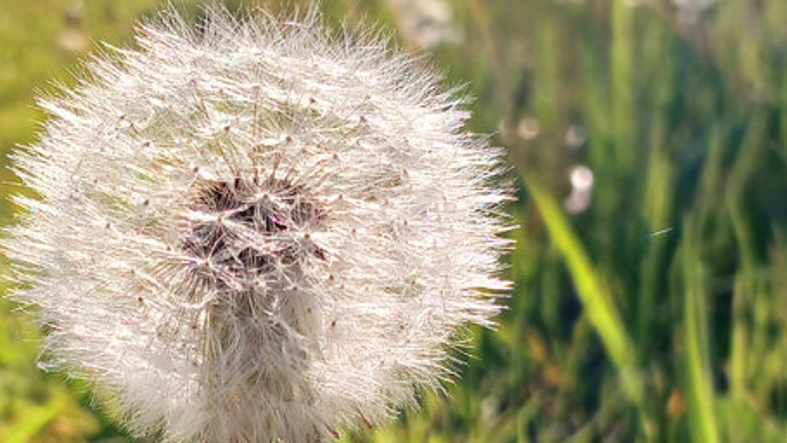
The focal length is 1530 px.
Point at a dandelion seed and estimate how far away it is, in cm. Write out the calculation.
Position in the image: (256, 231)
Endpoints: (7, 239), (502, 231)
Size in pixels = √((502 - 7)² + (239 - 231)²) = 495 px
Actual size ≈ 4.8 cm
Depth = focal length · actual size / size in pixels = 1530 · 4.8 / 495 = 14.8 cm
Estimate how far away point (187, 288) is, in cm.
14.2
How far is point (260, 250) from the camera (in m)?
0.141
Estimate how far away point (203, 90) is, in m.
0.154
